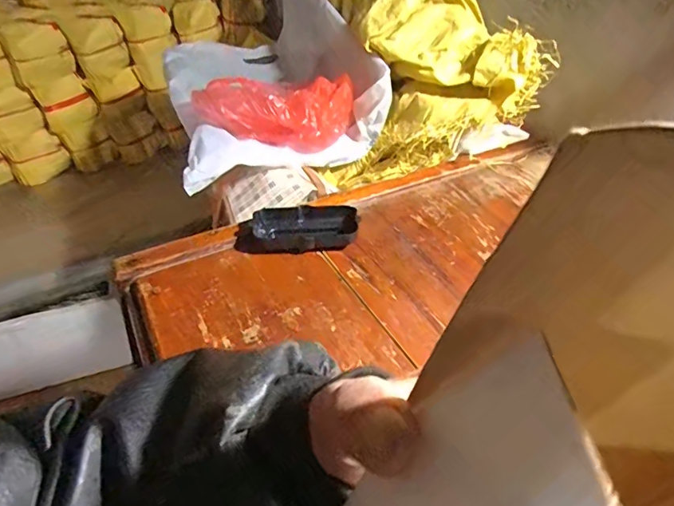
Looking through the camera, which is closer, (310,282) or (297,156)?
(310,282)

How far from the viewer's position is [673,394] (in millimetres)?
127

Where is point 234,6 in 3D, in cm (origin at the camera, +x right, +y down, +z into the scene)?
(-30.3, -72.6, 138.0)

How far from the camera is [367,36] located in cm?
63.7

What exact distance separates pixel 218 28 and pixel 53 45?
427 mm

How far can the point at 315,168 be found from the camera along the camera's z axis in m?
0.66

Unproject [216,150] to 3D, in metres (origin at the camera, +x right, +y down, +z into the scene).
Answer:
(-0.153, -0.130, 0.594)

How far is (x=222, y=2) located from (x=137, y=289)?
3.837 feet

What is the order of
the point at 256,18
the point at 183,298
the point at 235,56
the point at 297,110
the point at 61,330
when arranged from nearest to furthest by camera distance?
the point at 183,298, the point at 297,110, the point at 235,56, the point at 61,330, the point at 256,18

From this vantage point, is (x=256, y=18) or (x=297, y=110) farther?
(x=256, y=18)

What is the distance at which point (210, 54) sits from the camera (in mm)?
922

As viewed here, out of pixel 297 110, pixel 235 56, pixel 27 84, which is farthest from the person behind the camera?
pixel 27 84

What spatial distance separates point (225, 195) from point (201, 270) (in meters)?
0.22

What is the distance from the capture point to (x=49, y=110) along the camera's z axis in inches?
43.64

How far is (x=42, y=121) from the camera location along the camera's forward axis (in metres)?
1.13

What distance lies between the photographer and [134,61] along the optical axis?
1.23 meters

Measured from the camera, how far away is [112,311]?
1.18 meters

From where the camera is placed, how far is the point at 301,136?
607mm

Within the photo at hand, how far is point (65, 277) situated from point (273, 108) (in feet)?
2.11

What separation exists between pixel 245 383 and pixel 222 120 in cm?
46.1

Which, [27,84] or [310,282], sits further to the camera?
[27,84]

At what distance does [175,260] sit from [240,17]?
3.951ft

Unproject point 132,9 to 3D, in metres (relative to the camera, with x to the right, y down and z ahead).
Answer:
(-0.473, -0.565, 1.094)
